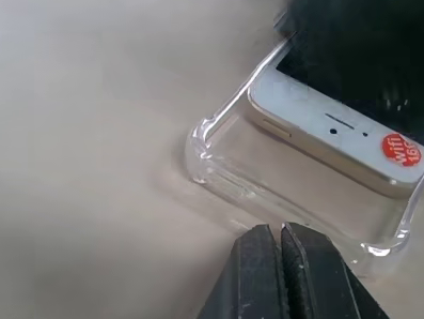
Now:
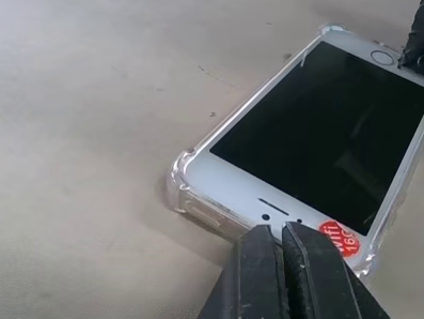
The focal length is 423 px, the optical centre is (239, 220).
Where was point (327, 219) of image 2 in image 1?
[390, 132]
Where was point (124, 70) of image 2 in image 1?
out of view
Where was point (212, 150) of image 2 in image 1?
[275, 65]
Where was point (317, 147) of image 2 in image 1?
[378, 69]
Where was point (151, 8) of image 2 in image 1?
out of view
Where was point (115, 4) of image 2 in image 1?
out of view
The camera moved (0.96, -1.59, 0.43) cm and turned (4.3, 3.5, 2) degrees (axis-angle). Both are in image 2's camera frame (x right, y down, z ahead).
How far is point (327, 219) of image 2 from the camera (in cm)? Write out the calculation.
Same point in image 1: (390, 132)
Lens distortion: small
Without the rotation = (390, 132) rotated by (-4.3, -3.5, -2) degrees = (357, 161)
Shift in y = 161 - 219 = -58 px
Pixels from centre = 161 - 220 = -59 px
Depth = (focal length · move down - pixels from centre · move ahead) / shift = (423 · (-1.59) - (-59) · 0.43) / (-58) = (-672.57 - (-25.37)) / (-58) = -647.2 / (-58) = 11.2 cm
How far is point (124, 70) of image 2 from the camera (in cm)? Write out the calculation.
Same point in image 1: out of view, so can't triangulate
Estimated depth ≈ 14.7 cm
